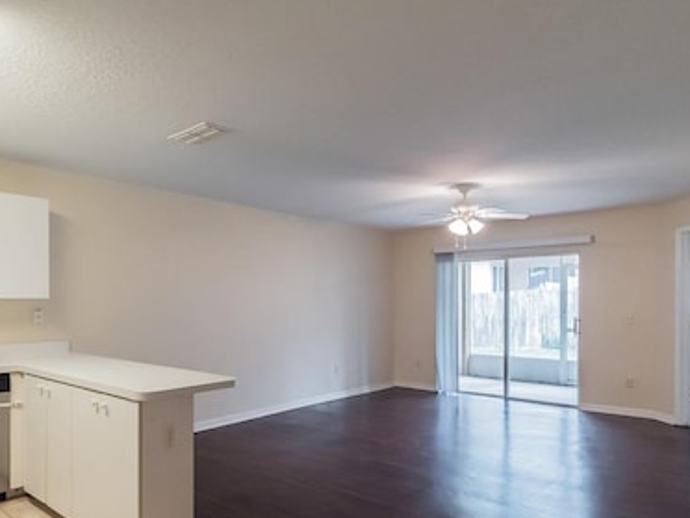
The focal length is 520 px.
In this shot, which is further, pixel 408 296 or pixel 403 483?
pixel 408 296

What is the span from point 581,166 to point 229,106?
114 inches

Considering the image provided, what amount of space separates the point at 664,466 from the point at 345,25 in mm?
4307

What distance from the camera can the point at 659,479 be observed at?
4.17 m

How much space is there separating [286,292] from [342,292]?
3.78 ft

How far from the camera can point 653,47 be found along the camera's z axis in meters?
2.55

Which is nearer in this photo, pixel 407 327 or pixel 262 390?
pixel 262 390

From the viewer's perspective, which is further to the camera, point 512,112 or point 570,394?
point 570,394

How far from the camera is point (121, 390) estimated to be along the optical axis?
229 cm

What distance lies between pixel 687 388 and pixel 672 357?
0.34 metres

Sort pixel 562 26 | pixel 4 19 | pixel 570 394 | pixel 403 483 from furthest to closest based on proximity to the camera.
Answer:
pixel 570 394 > pixel 403 483 > pixel 562 26 > pixel 4 19

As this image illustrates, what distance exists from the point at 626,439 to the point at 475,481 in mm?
2248

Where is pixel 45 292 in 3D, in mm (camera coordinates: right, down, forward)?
(-2196, 240, 3491)

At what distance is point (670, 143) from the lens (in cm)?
402

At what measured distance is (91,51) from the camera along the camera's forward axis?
86.2 inches

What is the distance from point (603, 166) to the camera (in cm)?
453

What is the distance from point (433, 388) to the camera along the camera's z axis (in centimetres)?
775

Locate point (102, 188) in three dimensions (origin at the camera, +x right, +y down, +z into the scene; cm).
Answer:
(-209, -61, 426)

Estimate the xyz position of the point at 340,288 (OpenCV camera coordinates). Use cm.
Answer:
(-11, 43, 713)

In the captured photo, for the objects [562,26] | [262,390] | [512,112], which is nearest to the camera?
[562,26]

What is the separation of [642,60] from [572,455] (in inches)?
132

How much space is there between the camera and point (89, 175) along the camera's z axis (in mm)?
4142

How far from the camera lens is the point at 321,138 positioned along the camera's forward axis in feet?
11.5
